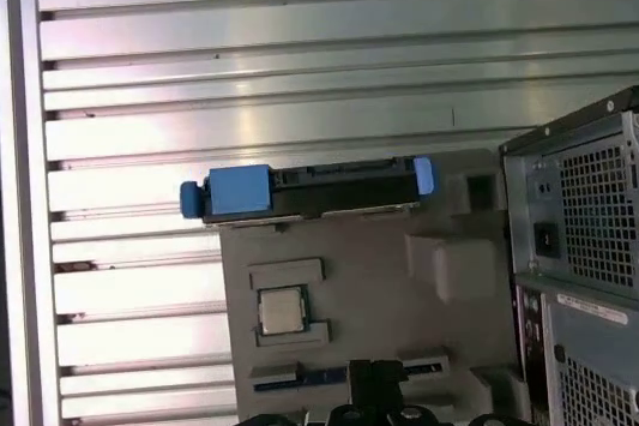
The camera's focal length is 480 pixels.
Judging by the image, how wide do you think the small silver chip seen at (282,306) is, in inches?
1.3 in, roughly.

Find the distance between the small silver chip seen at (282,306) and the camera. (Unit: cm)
35.4 cm, roughly.

